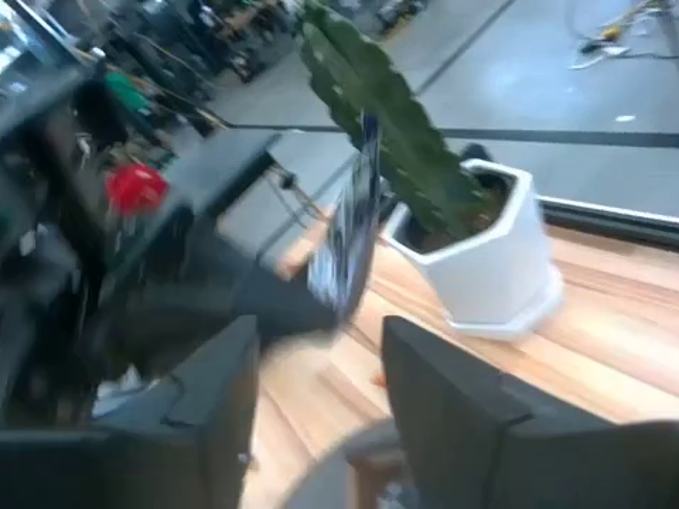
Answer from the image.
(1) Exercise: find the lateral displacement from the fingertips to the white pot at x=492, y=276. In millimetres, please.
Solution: 183mm to the right
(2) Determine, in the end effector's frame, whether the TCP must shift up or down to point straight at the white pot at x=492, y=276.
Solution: down
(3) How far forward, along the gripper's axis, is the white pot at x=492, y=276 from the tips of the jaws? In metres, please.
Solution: 0.289m
